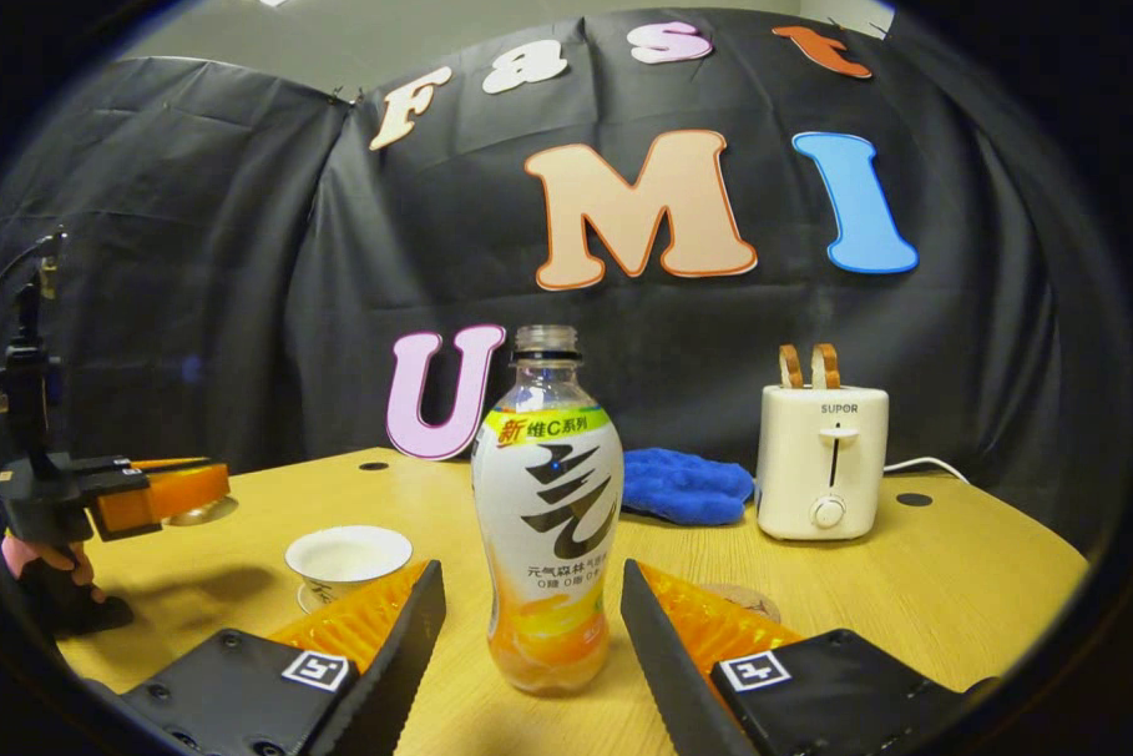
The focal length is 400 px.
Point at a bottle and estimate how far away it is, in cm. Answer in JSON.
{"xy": [549, 454], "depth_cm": 13.6}
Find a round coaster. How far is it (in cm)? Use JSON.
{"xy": [737, 594], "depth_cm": 24.9}
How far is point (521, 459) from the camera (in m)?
0.136
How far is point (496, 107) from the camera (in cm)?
74.1
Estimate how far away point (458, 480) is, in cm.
62.5
